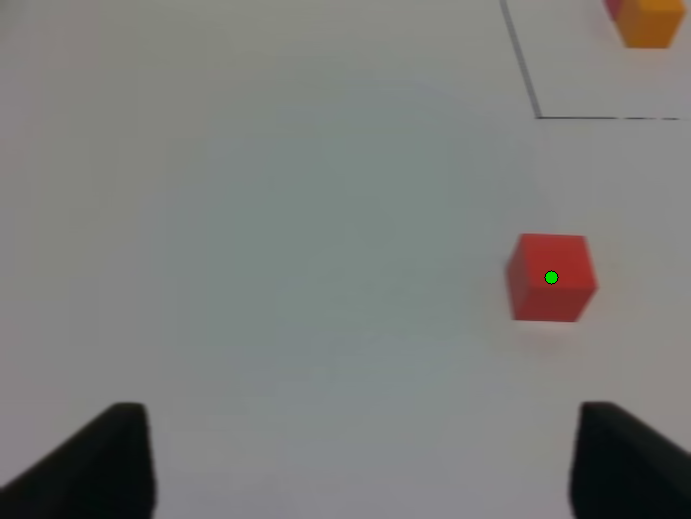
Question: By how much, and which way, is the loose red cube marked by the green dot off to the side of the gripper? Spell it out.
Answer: Right: one hundred eleven millimetres.

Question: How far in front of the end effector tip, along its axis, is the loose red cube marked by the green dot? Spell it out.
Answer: One hundred seventy-two millimetres.

